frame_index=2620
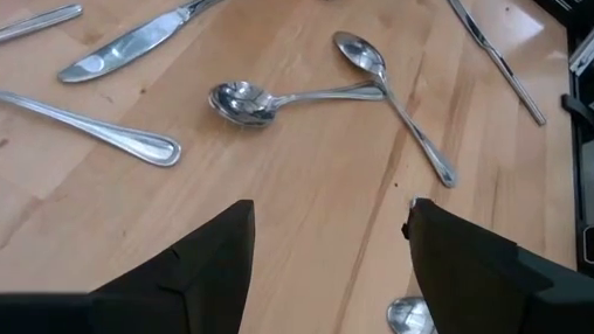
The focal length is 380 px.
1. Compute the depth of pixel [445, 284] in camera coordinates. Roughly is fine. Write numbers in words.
eight centimetres
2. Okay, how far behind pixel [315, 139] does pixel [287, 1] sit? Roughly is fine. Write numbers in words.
five centimetres
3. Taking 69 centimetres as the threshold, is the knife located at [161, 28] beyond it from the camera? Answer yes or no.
no
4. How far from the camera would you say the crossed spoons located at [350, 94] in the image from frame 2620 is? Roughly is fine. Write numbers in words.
thirty-three centimetres
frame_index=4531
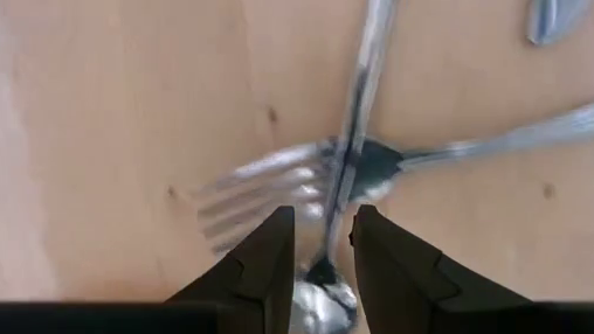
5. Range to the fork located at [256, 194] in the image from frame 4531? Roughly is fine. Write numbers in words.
fourteen centimetres
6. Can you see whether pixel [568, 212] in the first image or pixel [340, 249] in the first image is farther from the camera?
pixel [568, 212] in the first image
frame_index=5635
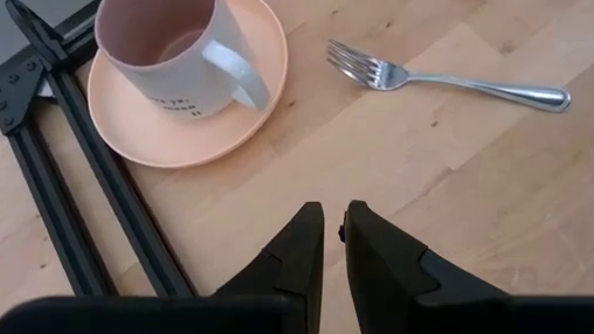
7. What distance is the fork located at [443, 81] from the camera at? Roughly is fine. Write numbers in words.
thirty-one centimetres
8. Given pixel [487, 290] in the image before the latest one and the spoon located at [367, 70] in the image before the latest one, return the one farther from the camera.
the spoon located at [367, 70] in the image before the latest one
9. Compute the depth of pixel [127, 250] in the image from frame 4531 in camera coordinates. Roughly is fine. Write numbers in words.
fifteen centimetres
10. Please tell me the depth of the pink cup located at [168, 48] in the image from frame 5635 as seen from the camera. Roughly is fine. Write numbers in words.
thirty-four centimetres
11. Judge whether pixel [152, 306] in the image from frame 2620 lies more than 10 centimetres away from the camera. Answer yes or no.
no
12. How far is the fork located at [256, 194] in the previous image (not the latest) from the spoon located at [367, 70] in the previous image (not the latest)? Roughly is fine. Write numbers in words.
six centimetres
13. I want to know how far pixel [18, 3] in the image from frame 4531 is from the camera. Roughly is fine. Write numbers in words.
fourteen centimetres
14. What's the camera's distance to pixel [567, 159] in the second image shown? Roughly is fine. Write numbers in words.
thirteen centimetres
